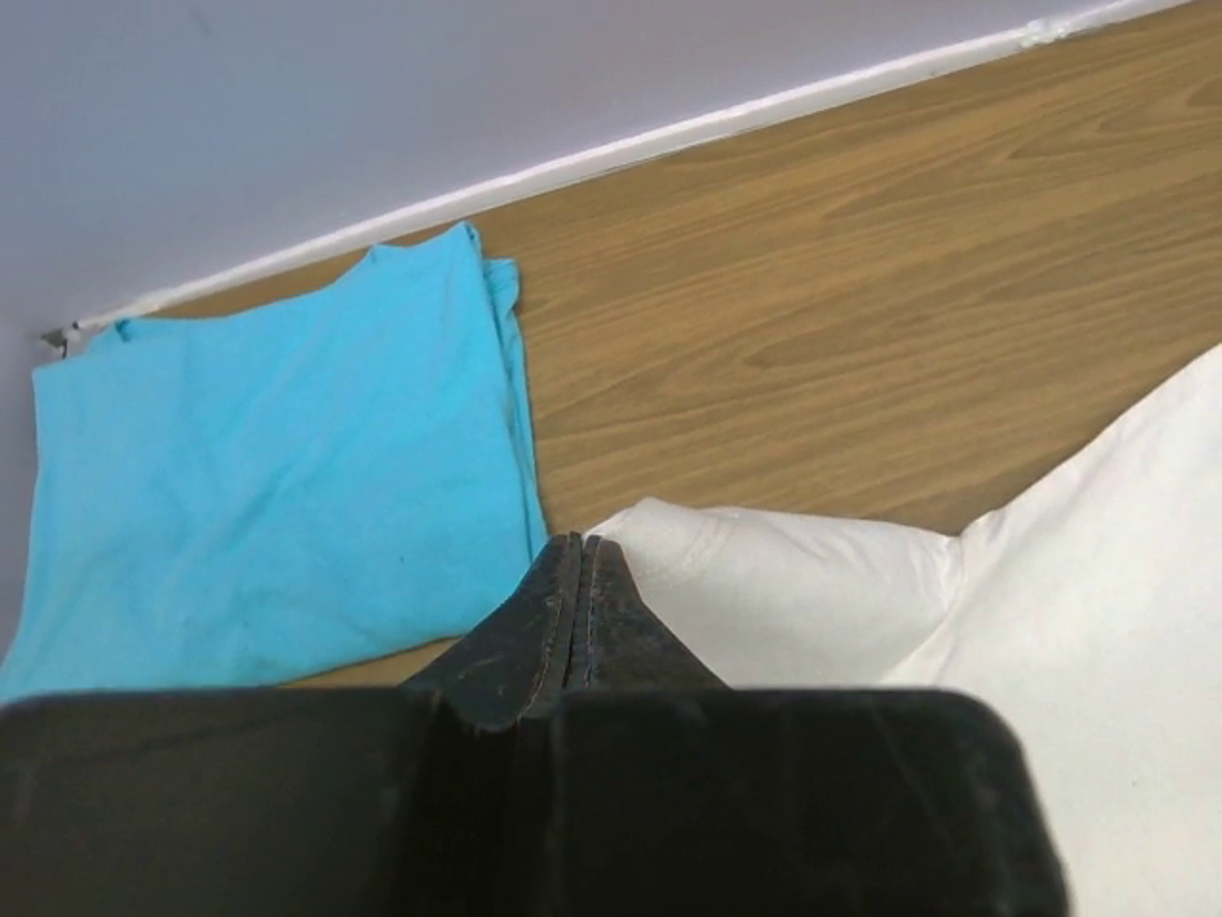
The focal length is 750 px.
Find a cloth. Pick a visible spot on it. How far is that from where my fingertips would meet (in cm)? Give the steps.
Where the fingertips would meet: pixel (586, 551), depth ≈ 14.9 cm
Cloth: pixel (287, 488), depth ≈ 35.6 cm
Ahead = object depth − fingertip depth = 35.6 − 14.9 = 20.7 cm
Right of the fingertips ≈ -15.1 cm
Down from the fingertips ≈ -0.7 cm
Total distance = √(ahead² + right² + down²) = √(20.7² + (-15.1)² + (-0.7)²) = 25.6 cm
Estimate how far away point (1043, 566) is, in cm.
29.7
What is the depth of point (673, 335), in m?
0.368
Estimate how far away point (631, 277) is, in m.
0.386
